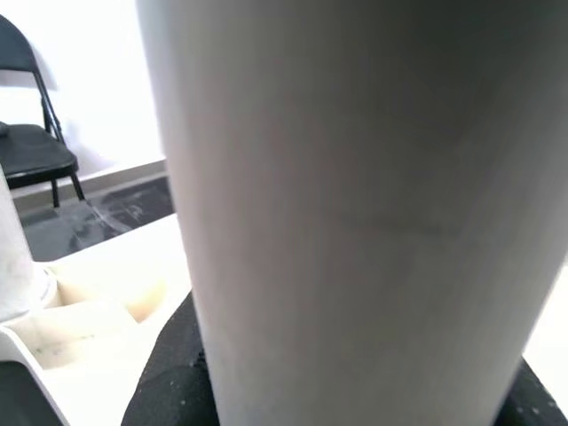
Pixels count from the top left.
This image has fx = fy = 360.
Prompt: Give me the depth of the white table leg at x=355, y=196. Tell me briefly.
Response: Somewhere near 4.8 cm.

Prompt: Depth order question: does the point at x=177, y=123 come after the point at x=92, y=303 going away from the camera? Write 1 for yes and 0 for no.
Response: 0

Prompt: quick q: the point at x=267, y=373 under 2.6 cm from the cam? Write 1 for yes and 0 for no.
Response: 0

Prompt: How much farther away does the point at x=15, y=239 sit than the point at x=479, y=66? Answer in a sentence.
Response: It's 16.2 cm deeper.

